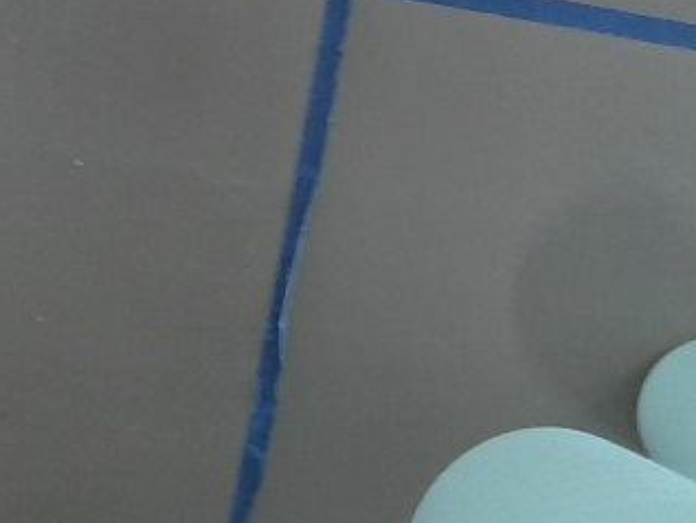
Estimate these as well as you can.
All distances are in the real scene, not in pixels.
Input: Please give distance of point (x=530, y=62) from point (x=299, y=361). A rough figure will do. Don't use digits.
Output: fourteen centimetres
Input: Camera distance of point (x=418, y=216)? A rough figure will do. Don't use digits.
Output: thirty-seven centimetres
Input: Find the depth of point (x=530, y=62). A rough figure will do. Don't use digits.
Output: thirty-seven centimetres
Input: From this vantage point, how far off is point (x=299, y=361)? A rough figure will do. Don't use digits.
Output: thirty-eight centimetres
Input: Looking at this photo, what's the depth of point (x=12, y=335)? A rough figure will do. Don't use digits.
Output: thirty-seven centimetres
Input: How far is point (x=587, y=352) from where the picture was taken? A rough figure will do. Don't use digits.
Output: thirty-nine centimetres
